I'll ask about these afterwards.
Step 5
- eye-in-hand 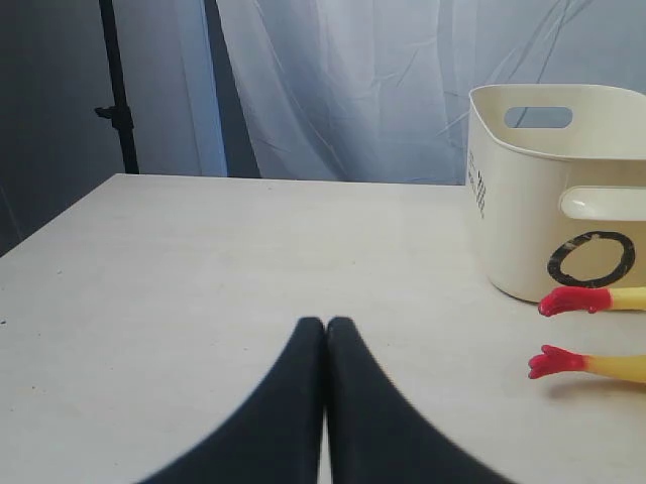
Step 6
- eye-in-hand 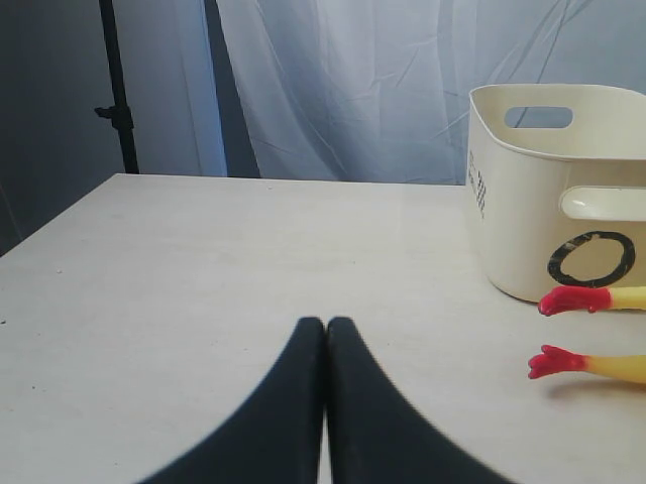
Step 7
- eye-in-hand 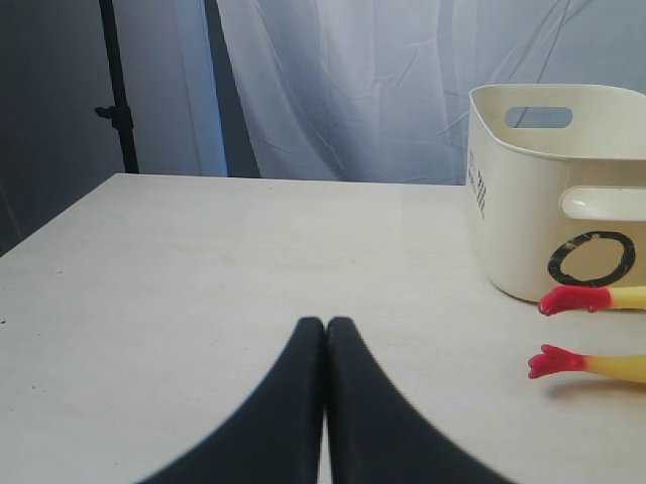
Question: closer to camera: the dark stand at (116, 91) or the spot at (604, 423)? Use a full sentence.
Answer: Measured from the camera, the closer of the dark stand at (116, 91) and the spot at (604, 423) is the spot at (604, 423).

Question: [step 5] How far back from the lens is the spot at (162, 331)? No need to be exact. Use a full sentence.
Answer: In camera coordinates, the spot at (162, 331) has a depth of 43 cm.

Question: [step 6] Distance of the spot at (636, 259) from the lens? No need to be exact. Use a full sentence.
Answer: Seen from the camera, the spot at (636, 259) lies at a depth of 41 cm.

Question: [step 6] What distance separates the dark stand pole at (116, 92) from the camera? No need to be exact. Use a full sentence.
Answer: As far as I can tell, the dark stand pole at (116, 92) is 79 cm from the camera.

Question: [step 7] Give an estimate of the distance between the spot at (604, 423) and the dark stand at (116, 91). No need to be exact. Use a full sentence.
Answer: The straight-line distance between the spot at (604, 423) and the dark stand at (116, 91) is 76 cm.

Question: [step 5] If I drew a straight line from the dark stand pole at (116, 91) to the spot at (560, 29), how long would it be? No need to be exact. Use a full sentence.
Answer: The segment joining the dark stand pole at (116, 91) and the spot at (560, 29) has a length of 67 cm.

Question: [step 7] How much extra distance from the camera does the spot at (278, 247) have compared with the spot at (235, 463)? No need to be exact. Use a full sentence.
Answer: Relative to the spot at (235, 463), the spot at (278, 247) is further back by 48 cm.

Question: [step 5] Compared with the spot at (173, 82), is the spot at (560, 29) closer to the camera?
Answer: yes

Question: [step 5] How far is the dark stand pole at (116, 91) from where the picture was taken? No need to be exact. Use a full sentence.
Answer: The dark stand pole at (116, 91) lies at roughly 79 cm from the camera.

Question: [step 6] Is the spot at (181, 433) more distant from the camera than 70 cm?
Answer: no

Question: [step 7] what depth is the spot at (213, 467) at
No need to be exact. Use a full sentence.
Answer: The spot at (213, 467) sits 6 cm from the camera.

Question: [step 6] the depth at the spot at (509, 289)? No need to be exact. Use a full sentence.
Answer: The spot at (509, 289) appears at a camera distance of 45 cm.

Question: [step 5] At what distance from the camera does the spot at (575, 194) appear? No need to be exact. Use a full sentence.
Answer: The depth of the spot at (575, 194) is 40 cm.

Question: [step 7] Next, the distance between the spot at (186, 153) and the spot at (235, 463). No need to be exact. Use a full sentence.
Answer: The spot at (235, 463) lies at a distance from the spot at (186, 153) of about 117 cm.

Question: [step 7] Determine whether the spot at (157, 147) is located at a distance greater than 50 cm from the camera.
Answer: yes

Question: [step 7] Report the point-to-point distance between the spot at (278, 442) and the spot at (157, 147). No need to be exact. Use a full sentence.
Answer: The spot at (278, 442) and the spot at (157, 147) are 119 cm apart.

